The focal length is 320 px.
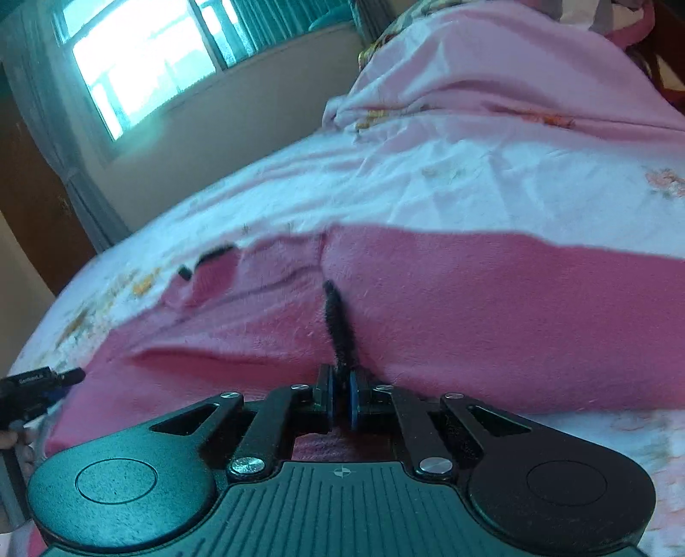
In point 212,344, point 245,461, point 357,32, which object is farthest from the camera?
point 357,32

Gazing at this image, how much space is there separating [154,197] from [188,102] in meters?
0.58

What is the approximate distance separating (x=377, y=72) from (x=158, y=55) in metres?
1.61

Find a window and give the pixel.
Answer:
(141, 64)

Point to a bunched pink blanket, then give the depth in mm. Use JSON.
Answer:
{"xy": [514, 94], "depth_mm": 312}

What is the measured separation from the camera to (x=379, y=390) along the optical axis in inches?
3.76

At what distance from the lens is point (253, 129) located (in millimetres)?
1424

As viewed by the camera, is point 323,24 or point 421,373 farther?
point 323,24

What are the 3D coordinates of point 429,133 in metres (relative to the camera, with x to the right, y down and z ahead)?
(0.119, -0.225, 0.394)

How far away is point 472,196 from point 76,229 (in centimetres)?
226.2

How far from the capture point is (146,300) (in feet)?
1.24

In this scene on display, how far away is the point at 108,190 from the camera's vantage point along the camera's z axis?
1459mm

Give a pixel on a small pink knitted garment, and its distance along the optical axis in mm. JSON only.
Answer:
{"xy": [471, 309], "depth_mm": 159}

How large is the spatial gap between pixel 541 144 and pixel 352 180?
9.35 inches

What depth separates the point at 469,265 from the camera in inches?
7.28

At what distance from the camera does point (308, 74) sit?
1305mm

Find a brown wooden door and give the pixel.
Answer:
[30, 193]

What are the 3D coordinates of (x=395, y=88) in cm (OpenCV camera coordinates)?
(8.6, -34.4, 44.7)

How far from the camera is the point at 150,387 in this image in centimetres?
20.9

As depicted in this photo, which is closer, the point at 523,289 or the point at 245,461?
the point at 245,461

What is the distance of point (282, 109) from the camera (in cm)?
138.7
